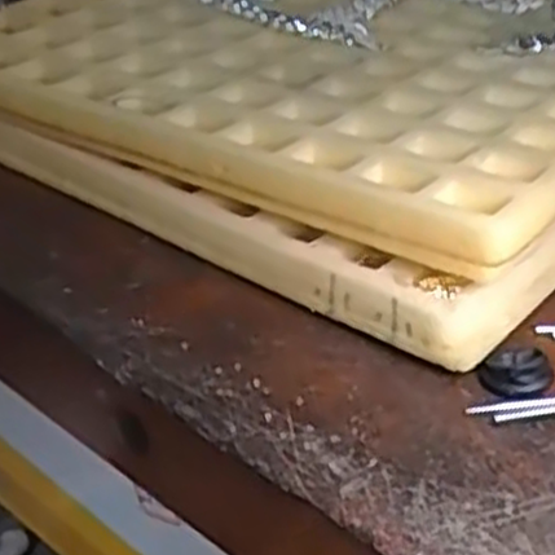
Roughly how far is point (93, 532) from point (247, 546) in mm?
126

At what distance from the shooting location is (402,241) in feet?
0.91

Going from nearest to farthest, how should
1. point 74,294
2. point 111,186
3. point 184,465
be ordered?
point 184,465
point 74,294
point 111,186

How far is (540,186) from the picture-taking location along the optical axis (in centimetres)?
27.9

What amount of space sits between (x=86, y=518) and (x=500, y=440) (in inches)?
7.17

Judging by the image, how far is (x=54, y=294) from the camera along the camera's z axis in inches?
12.08

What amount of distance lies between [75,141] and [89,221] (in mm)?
28

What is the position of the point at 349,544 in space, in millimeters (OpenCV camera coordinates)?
(17, 62, 233)

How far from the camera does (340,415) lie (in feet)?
0.86

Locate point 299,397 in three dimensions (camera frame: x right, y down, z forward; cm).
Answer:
(0.6, 3.2, 26.7)

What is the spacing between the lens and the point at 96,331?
291mm

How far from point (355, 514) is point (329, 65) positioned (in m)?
0.19

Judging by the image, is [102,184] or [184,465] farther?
[102,184]

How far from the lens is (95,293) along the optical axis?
0.31 m

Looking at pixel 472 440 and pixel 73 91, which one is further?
pixel 73 91

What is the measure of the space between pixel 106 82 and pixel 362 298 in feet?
0.44

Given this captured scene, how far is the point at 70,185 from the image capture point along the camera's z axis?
35.9cm

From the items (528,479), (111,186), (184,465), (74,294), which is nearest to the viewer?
(528,479)

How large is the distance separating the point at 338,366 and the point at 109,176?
114mm

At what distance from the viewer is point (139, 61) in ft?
1.22

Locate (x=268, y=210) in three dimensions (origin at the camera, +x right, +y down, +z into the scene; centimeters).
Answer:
(-0.3, -2.1, 30.5)

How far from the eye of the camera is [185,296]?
0.31 m
